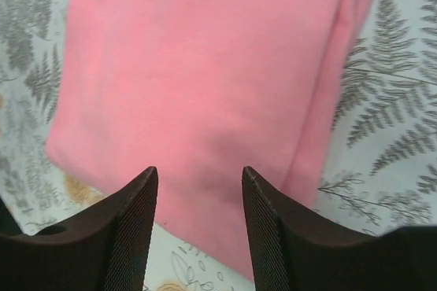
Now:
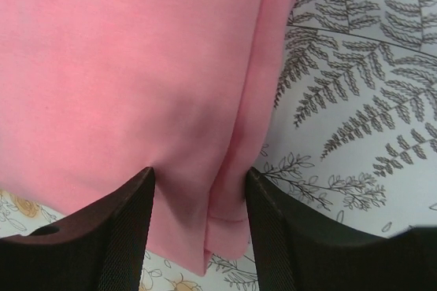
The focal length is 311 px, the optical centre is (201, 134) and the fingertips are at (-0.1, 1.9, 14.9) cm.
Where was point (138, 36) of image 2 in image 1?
[230, 70]
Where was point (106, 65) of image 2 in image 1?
[202, 90]
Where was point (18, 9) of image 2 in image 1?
[144, 49]
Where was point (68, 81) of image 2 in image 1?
[170, 101]
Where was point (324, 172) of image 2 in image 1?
[373, 189]
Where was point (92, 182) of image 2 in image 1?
[173, 182]
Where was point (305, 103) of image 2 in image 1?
[357, 128]
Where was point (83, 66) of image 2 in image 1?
[184, 90]
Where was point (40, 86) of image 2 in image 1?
[148, 105]
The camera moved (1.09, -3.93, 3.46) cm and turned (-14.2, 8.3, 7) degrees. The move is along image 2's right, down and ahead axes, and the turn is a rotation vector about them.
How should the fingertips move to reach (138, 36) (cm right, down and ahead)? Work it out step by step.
Same point in image 1: (230, 70)
Lens distortion: small
Without the rotation = (230, 70) rotated by (14.2, -8.3, -7) degrees = (172, -17)
Disparity in y = -17 - 36 = -53 px
Pixels from centre = -17 - 134 = -151 px
Depth = (focal length * move down - pixels from centre * move ahead) / disparity = (311 * (-3.93) - (-151) * 3.46) / (-53) = (-1222.23 - (-522.46)) / (-53) = -699.77 / (-53) = 13.2 cm
Right of the camera = (x - centre x) * depth / focal length = (138 - 201) * 13.2 / 311 = -2.7 cm
Down from the camera = (y - centre y) * depth / focal length = (36 - 134) * 13.2 / 311 = -4.2 cm
From the fingertips = (right, down, depth) - fingertips = (-2.7, -4.2, 13.2) - (-0.1, 1.9, 14.9) = (-2.6, -6.1, -1.7) cm
Is that point where the fingertips would close? no
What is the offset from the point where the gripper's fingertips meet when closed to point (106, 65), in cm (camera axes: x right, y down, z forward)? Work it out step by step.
Same point in image 1: (202, 90)
Lens distortion: small
Without the rotation = (202, 90) rotated by (14.2, -8.3, -7) degrees = (144, 9)
Disparity in y = 9 - 65 = -56 px
Pixels from centre = 9 - 134 = -125 px
Depth = (focal length * move down - pixels from centre * move ahead) / disparity = (311 * (-3.93) - (-125) * 3.46) / (-56) = (-1222.23 - (-432.5)) / (-56) = -789.73 / (-56) = 14.1 cm
Right of the camera = (x - centre x) * depth / focal length = (106 - 201) * 14.1 / 311 = -4.3 cm
Down from the camera = (y - centre y) * depth / focal length = (65 - 134) * 14.1 / 311 = -3.1 cm
From the fingertips = (right, down, depth) - fingertips = (-4.3, -3.1, 14.1) - (-0.1, 1.9, 14.9) = (-4.2, -5.0, -0.8) cm
Is that point where the fingertips would close? no
